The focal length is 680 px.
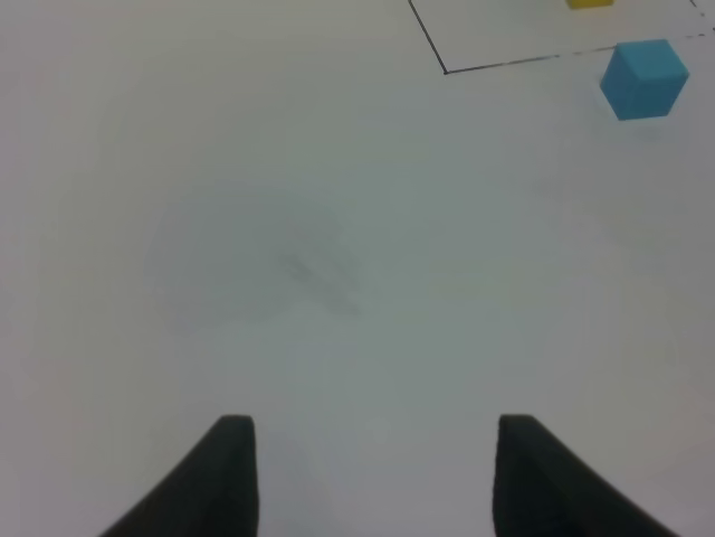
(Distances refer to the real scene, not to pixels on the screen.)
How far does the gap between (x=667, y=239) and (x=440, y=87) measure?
0.647 ft

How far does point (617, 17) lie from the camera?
0.573 meters

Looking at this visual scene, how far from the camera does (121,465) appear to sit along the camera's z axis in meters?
0.355

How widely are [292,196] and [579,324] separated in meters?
0.201

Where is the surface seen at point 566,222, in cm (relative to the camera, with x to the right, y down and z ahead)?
(13.9, -2.8, 45.1)

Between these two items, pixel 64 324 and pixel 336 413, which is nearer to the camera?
pixel 336 413

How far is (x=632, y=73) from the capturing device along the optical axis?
0.484 m

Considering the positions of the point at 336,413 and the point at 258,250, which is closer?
the point at 336,413

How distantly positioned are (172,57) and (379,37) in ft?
0.539

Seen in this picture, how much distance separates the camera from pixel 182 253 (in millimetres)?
431

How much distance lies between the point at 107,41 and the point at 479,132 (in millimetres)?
301

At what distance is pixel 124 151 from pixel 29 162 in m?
0.063

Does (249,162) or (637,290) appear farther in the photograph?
(249,162)

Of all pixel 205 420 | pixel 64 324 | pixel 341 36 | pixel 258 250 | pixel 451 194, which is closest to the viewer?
pixel 205 420

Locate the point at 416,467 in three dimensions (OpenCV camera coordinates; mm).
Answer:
(31, 106, 358)

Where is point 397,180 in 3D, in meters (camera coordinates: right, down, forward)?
(0.028, -0.058, 0.468)

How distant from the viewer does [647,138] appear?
19.49 inches

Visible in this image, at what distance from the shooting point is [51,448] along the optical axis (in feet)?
1.181

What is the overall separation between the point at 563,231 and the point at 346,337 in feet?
0.532

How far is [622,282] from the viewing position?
0.425 m

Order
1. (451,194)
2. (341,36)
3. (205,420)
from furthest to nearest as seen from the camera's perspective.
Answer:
(341,36) > (451,194) > (205,420)

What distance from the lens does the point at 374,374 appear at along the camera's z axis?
1.269 feet

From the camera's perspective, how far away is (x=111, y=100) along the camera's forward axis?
50.6cm
